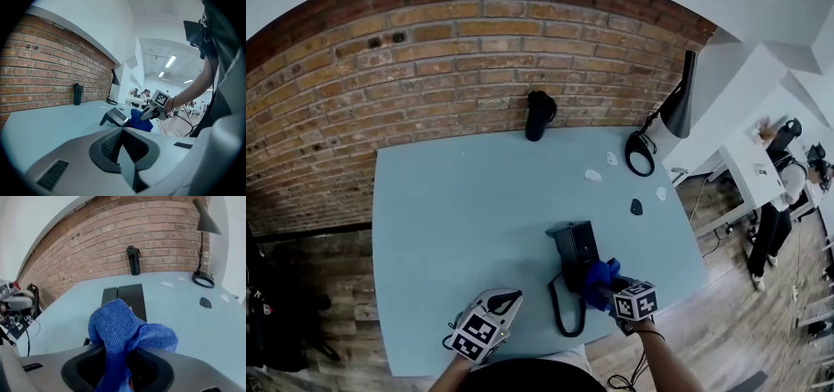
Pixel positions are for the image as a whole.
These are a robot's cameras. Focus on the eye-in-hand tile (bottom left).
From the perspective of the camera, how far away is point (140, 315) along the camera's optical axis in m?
0.177

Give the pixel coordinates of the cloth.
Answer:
(122,336)

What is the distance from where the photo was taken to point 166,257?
0.546 meters

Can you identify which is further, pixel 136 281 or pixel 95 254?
pixel 95 254

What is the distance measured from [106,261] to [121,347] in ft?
2.300

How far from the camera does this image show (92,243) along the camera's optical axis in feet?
1.983

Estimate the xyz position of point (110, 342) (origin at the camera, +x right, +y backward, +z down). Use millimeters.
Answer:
(-13, -77, 54)

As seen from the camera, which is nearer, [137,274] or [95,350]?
[95,350]

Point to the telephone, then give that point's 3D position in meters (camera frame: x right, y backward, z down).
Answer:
(129, 300), at (0.018, -0.207, 0.017)

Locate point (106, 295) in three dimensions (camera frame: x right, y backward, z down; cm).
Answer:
(-4.9, -23.0, 0.4)

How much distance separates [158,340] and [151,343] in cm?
1.2

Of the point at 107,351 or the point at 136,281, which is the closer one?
the point at 107,351

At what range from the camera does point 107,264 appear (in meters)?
0.681

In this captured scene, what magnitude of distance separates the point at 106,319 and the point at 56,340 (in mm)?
307

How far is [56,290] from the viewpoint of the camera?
1053mm

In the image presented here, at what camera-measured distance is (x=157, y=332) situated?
9.9cm

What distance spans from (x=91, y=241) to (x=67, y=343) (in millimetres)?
748

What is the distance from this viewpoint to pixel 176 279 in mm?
444

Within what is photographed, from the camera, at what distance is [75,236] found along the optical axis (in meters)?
0.592
